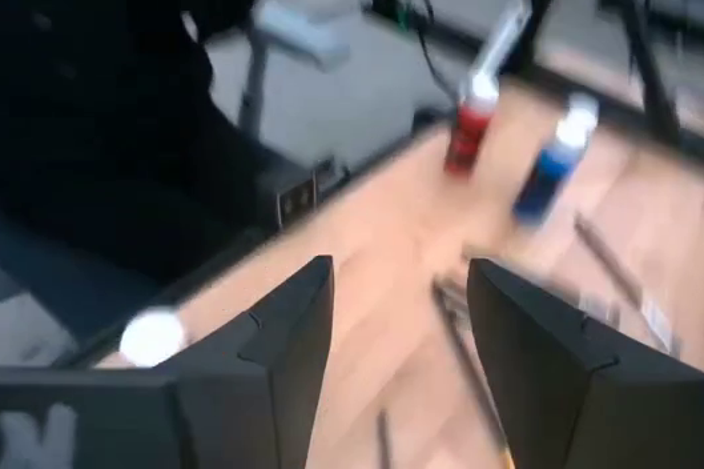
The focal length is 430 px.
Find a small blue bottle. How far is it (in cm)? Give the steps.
Pixel: (562, 153)
Edges: (520, 220), (584, 117)
Size in pixels = sqrt((584 - 520)^2 + (220 - 117)^2) = 121 px
Real size: about 10.9 cm
Depth = focal length * real size / size in pixels = 430 * 10.9 / 121 = 38.7 cm
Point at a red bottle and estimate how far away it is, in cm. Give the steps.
Pixel: (479, 100)
Edges: (456, 119), (486, 130)
Size in pixels = sqrt((486 - 456)^2 + (130 - 119)^2) = 32 px
Real size: about 3.1 cm
Depth = focal length * real size / size in pixels = 430 * 3.1 / 32 = 41.7 cm
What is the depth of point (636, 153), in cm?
54.3
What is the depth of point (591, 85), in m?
0.625
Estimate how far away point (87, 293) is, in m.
0.637
